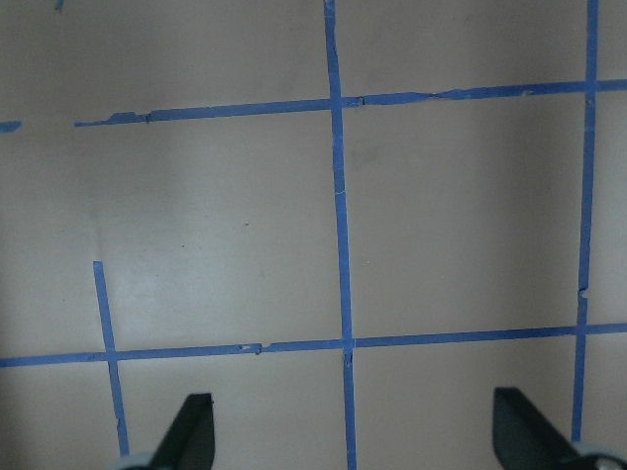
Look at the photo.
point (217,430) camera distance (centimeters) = 49.6
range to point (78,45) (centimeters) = 42.9
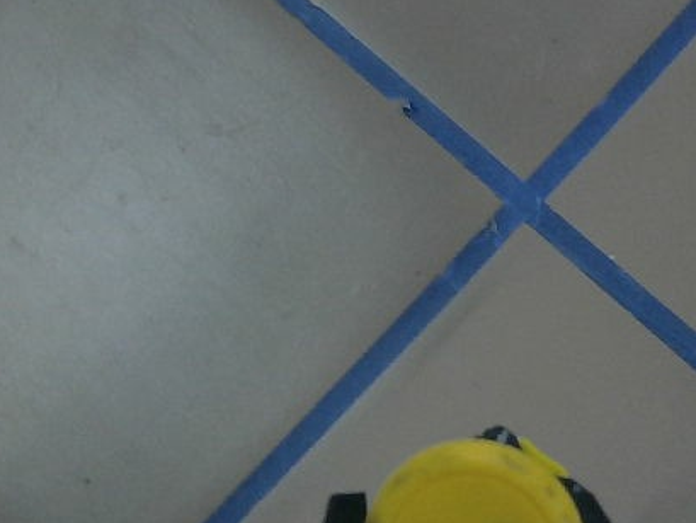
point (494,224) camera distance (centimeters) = 28.9
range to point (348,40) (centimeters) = 31.2
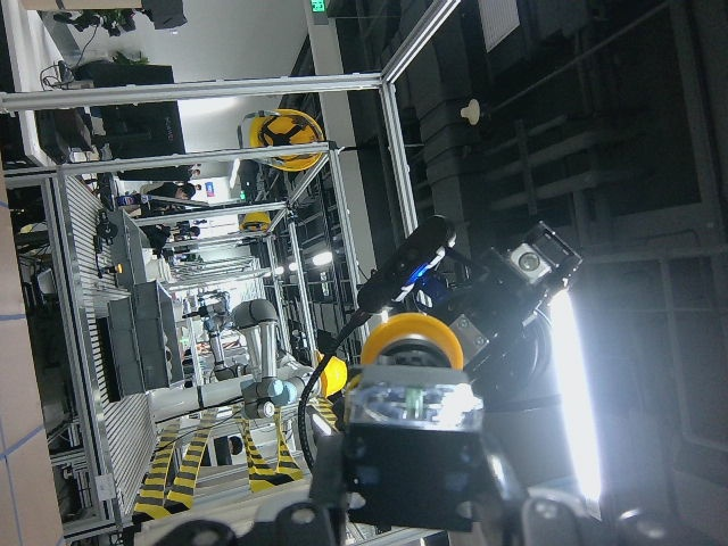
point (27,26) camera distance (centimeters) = 187.8
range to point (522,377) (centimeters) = 31.8
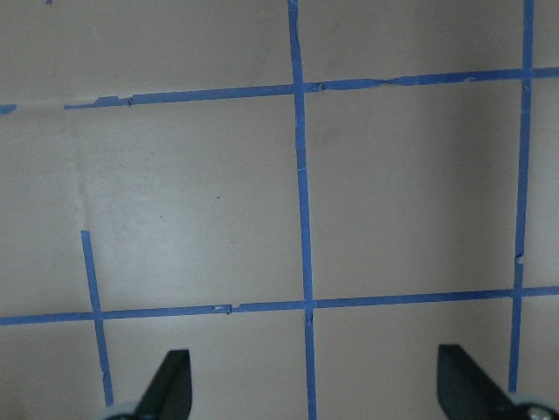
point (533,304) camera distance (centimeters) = 46.7
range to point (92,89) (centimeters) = 43.0
